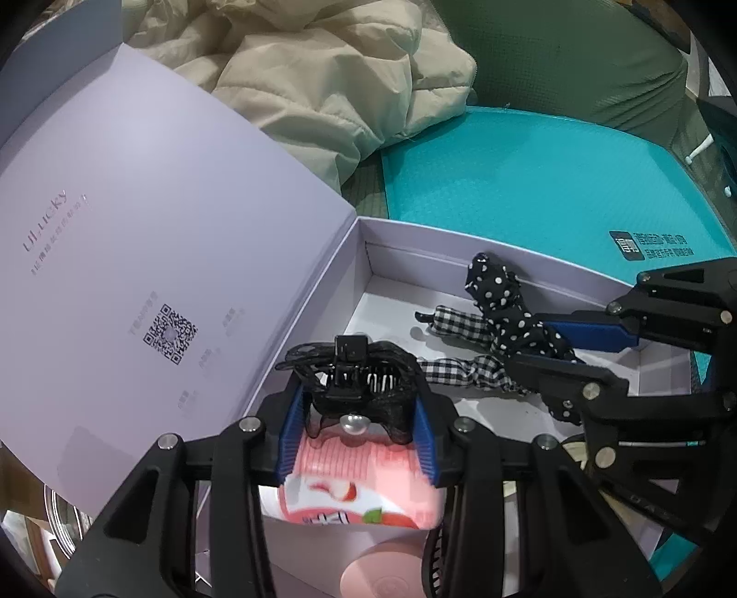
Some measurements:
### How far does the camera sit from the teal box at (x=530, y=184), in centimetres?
24.1

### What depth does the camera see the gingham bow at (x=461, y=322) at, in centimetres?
15.3

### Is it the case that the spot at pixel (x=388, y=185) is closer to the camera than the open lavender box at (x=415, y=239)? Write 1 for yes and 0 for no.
0

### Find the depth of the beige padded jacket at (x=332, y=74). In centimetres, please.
17.4

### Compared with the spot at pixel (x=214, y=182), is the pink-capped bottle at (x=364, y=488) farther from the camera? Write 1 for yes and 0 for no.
0

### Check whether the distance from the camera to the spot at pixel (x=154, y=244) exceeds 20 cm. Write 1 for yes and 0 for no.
0

